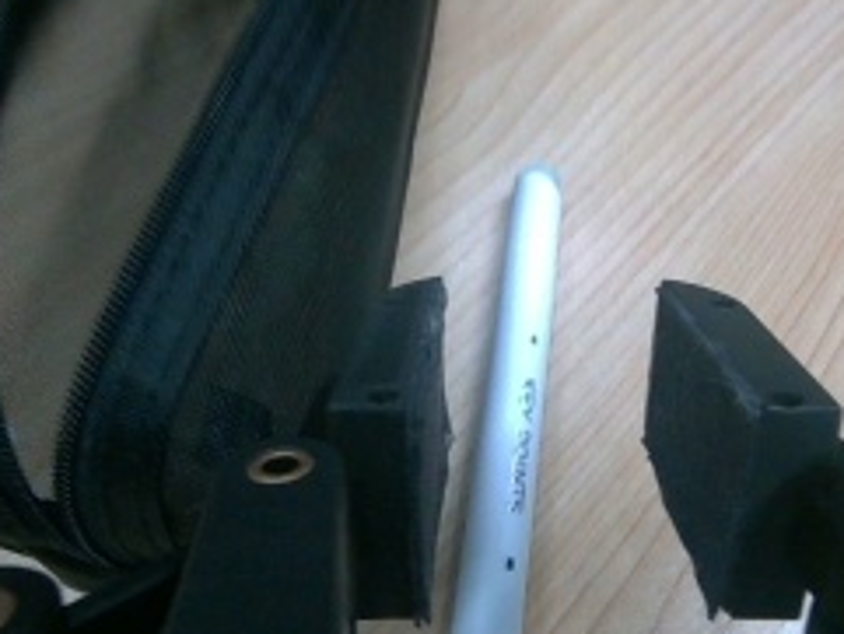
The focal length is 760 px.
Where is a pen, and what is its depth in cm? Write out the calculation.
Location: (513, 429)
Edge pixels: (477, 453), (536, 459)
Size in the image = sqrt((536 - 477)^2 + (459 - 453)^2) = 59 px
Real size ≈ 1.2 cm
Distance = focal length * real size / size in the image = 760 * 1.2 / 59 = 15.5 cm
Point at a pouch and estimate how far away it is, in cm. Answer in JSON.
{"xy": [159, 232], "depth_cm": 10.4}
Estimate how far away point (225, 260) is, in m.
0.105
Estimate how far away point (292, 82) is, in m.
0.117
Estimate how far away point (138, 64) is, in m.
0.189
